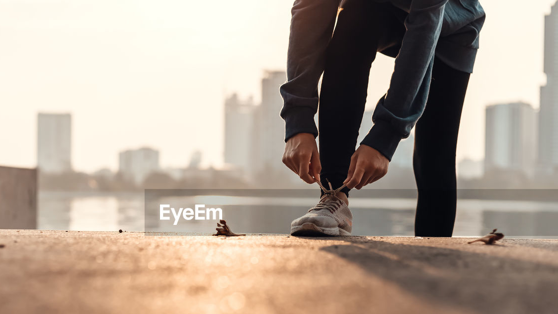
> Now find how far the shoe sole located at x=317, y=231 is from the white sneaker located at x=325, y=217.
5.0 centimetres
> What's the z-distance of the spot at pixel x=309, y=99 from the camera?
183.8 centimetres
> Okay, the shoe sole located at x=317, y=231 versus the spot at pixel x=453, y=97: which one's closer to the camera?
the shoe sole located at x=317, y=231
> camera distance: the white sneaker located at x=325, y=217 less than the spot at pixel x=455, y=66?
yes
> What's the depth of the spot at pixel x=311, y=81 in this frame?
187.1 centimetres
